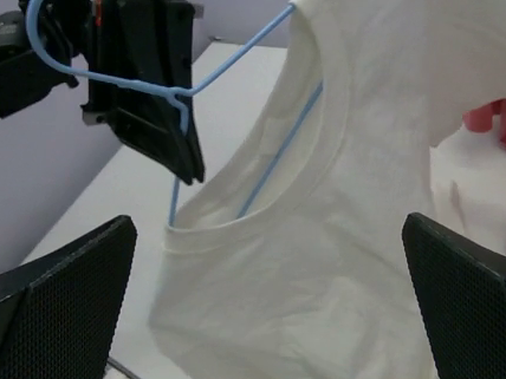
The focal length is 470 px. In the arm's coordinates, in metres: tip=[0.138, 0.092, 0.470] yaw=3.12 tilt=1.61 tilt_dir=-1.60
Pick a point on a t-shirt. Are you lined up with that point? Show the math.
T-shirt: pixel (285, 308)
Spot straight below the gripper: below the image
Gap right in the image: about -0.081 m
Gap up in the image: about 0.096 m
Image right, in the arm's axes = (cos(yaw), sin(yaw)) = (cos(3.12), sin(3.12)) = (-1.000, 0.022)
Image up, in the arm's axes = (-sin(yaw), cos(yaw)) = (-0.022, -1.000)
Move = gap right * image right + gap up * image up = -0.081 * (-1.000, 0.022) + 0.096 * (-0.022, -1.000) = (0.079, -0.098) m
New position = tip + move = (0.138, 0.092) + (0.079, -0.098) = (0.217, -0.006) m
Distance to move = sqrt(0.079^2 + (-0.098)^2) = 0.126 m
Lined up (within 0.02 m)? 0.126 >= 0.02, so no
